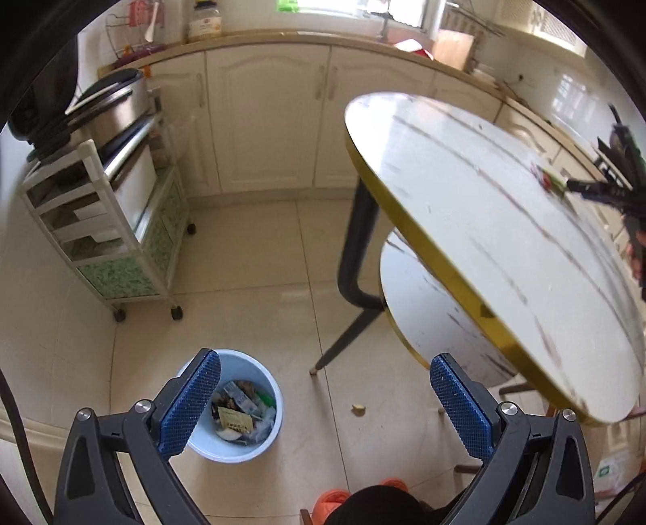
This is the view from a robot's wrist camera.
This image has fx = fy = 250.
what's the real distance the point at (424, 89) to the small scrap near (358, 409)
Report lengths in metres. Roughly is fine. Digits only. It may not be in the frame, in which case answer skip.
1.18
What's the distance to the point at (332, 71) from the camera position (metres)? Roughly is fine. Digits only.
0.66
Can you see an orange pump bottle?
no
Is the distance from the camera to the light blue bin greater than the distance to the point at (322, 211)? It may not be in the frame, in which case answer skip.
no
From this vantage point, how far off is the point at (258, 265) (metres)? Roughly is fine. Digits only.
0.97
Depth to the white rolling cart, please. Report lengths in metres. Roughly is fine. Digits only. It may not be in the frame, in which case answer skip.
0.49
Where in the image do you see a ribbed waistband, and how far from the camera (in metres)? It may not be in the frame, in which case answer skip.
skip
